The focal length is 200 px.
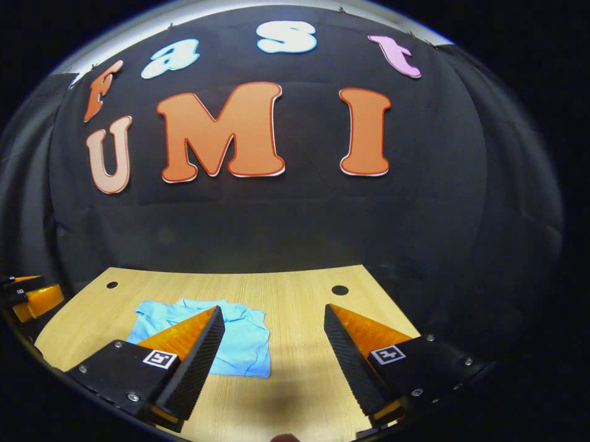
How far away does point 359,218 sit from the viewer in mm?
605

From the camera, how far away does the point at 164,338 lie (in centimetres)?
7.7

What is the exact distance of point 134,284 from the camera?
0.51 m

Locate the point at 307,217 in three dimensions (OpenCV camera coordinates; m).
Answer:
(0.038, -0.013, 0.583)

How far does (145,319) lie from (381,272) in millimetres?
826

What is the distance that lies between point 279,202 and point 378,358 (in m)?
0.51

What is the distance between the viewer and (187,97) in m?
0.38

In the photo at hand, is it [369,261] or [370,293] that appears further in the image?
[369,261]

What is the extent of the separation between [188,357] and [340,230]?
58.9 cm

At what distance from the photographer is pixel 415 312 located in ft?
2.12

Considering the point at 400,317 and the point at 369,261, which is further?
the point at 369,261

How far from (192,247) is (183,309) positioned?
9.44 inches

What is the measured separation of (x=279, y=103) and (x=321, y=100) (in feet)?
0.37

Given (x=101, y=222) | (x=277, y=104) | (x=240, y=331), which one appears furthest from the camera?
(x=101, y=222)

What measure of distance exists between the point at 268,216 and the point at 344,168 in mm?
268

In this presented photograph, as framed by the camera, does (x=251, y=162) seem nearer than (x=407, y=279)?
Yes

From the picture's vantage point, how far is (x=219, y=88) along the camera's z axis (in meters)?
0.39

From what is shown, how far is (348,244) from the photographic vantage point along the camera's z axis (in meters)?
0.65

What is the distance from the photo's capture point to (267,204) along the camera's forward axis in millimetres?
548

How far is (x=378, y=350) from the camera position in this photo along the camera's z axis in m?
0.07

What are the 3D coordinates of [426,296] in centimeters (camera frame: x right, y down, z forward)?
(54.8, 33.2, 61.4)

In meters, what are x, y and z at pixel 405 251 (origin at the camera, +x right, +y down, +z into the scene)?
(0.433, 0.128, 0.676)

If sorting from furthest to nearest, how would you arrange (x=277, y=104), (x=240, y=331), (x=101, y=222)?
(x=101, y=222) → (x=277, y=104) → (x=240, y=331)
